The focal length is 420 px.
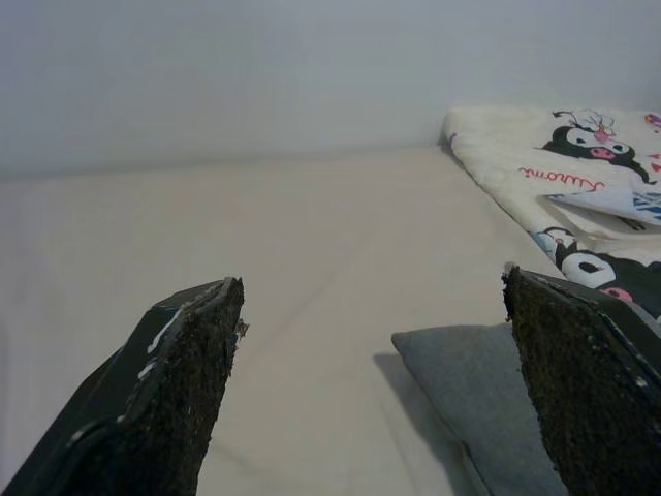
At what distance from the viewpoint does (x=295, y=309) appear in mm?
528

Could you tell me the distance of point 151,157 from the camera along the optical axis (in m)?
0.817

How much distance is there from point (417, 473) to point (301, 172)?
0.577m

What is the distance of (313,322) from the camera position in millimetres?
513

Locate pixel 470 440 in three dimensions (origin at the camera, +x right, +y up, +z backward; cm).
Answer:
(11.6, -16.4, -35.6)

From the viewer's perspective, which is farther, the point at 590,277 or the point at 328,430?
the point at 590,277

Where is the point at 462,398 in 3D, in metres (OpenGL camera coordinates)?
(0.113, -0.133, -0.369)

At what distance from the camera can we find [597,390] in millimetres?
68

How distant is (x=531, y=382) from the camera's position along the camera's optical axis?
3.62 inches

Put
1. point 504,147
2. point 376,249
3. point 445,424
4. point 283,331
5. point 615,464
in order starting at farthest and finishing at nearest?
point 504,147 → point 376,249 → point 283,331 → point 445,424 → point 615,464

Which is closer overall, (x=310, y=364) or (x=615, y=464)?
(x=615, y=464)

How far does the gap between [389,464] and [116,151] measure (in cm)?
73.4

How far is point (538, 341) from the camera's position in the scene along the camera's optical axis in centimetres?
9.0

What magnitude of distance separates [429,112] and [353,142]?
174 mm

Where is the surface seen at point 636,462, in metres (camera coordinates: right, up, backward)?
(0.044, -0.031, -0.061)

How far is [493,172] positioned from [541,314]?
0.778 metres

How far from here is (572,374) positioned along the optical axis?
7.5 cm

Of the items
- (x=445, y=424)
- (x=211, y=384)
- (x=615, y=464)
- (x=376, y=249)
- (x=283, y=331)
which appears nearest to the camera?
(x=615, y=464)

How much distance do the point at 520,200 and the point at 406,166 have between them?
229 millimetres

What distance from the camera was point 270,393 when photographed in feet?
1.420

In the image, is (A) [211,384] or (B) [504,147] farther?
(B) [504,147]

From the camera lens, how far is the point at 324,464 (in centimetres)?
38.0

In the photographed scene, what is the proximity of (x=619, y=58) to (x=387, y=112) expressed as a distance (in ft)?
1.801
